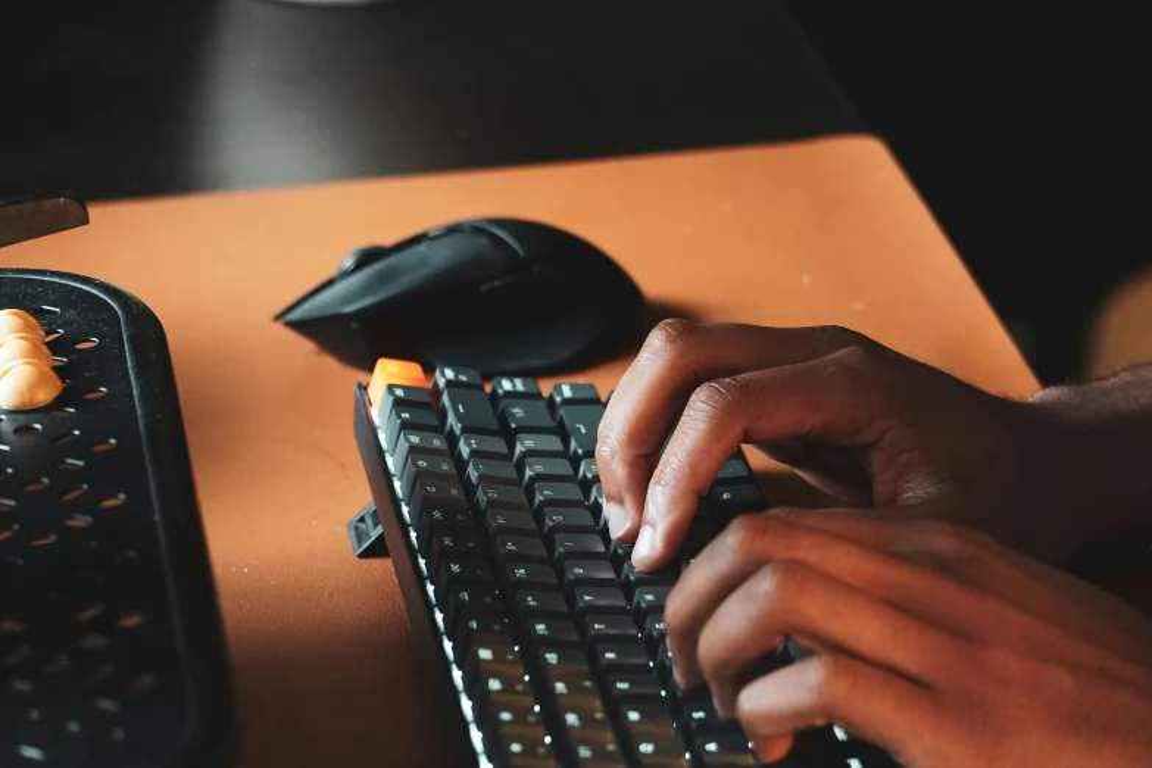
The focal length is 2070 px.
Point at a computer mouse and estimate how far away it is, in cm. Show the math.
Location: (474, 299)
Endpoints: (277, 317), (642, 296)
Apparent span = sqrt((642 - 277)**2 + (317 - 296)**2) = 366 px
Actual span ~ 11.5 cm
Depth = focal length * actual span / apparent span = 2070 * 11.5 / 366 = 65.0 cm
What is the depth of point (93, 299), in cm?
52.5
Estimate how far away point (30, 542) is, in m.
0.460
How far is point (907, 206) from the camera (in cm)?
75.2
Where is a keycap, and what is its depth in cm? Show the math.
Location: (518, 745)
Endpoints: (484, 734), (553, 755)
Apparent span = sqrt((553 - 484)**2 + (755 - 734)**2) = 72 px
Actual span ~ 1.7 cm
Depth = focal length * actual span / apparent span = 2070 * 1.7 / 72 = 48.9 cm
